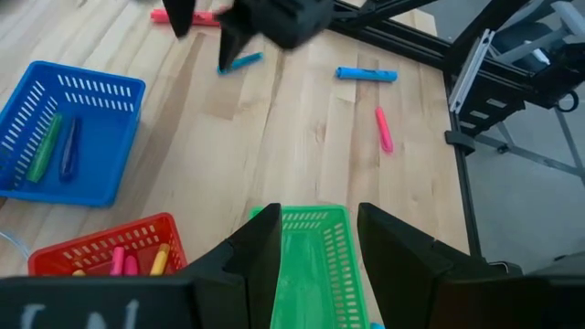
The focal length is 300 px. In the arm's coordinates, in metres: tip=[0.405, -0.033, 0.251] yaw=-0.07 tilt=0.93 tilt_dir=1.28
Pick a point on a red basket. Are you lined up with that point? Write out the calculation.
Red basket: pixel (82, 254)
Where the gripper would land, going straight down: (239, 304)
Gap right in the image ≈ -0.152 m
Gap up in the image ≈ 0.032 m
Image right, in the arm's axes = (cos(yaw), sin(yaw)) = (cos(-0.07), sin(-0.07)) = (0.998, -0.070)
Image up, in the arm's axes = (-sin(yaw), cos(yaw)) = (0.070, 0.998)
Move = gap right * image right + gap up * image up = -0.152 * (0.998, -0.070) + 0.032 * (0.070, 0.998) = (-0.149, 0.043) m
New position = tip + move = (0.405, -0.033) + (-0.149, 0.043) = (0.256, 0.010) m
Distance to move = sqrt((-0.149)^2 + 0.043^2) = 0.155 m
Lined up (within 0.02 m)? 0.155 >= 0.02, so no
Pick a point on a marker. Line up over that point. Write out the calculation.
Marker: pixel (344, 72)
Where the gripper would land, going straight down: (239, 304)
Gap right in the image ≈ 0.140 m
Gap up in the image ≈ 0.367 m
Image right, in the arm's axes = (cos(yaw), sin(yaw)) = (cos(-0.07), sin(-0.07)) = (0.998, -0.070)
Image up, in the arm's axes = (-sin(yaw), cos(yaw)) = (0.070, 0.998)
Move = gap right * image right + gap up * image up = 0.140 * (0.998, -0.070) + 0.367 * (0.070, 0.998) = (0.165, 0.356) m
New position = tip + move = (0.405, -0.033) + (0.165, 0.356) = (0.570, 0.323) m
Distance to move = sqrt(0.165^2 + 0.356^2) = 0.392 m
Lined up already (within 0.02 m)? 0.392 >= 0.02, so no
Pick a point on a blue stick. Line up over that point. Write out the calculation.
Blue stick: pixel (259, 56)
Where the gripper would land, going straight down: (239, 304)
Gap right in the image ≈ -0.008 m (as if seen from straight overhead; perspective puts the point's pixel right of the landing spot)
Gap up in the image ≈ 0.367 m
Image right, in the arm's axes = (cos(yaw), sin(yaw)) = (cos(-0.07), sin(-0.07)) = (0.998, -0.070)
Image up, in the arm's axes = (-sin(yaw), cos(yaw)) = (0.070, 0.998)
Move = gap right * image right + gap up * image up = -0.008 * (0.998, -0.070) + 0.367 * (0.070, 0.998) = (0.018, 0.367) m
New position = tip + move = (0.405, -0.033) + (0.018, 0.367) = (0.423, 0.334) m
Distance to move = sqrt(0.018^2 + 0.367^2) = 0.367 m
Lined up already (within 0.02 m)? 0.367 >= 0.02, so no
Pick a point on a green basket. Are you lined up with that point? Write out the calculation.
Green basket: pixel (320, 302)
Where the gripper would land, going straight down: (239, 304)
Gap right in the image ≈ 0.092 m
Gap up in the image ≈ 0.004 m
Image right, in the arm's axes = (cos(yaw), sin(yaw)) = (cos(-0.07), sin(-0.07)) = (0.998, -0.070)
Image up, in the arm's axes = (-sin(yaw), cos(yaw)) = (0.070, 0.998)
Move = gap right * image right + gap up * image up = 0.092 * (0.998, -0.070) + 0.004 * (0.070, 0.998) = (0.092, -0.002) m
New position = tip + move = (0.405, -0.033) + (0.092, -0.002) = (0.497, -0.035) m
Distance to move = sqrt(0.092^2 + (-0.002)^2) = 0.092 m
Lined up (within 0.02 m)? 0.092 >= 0.02, so no
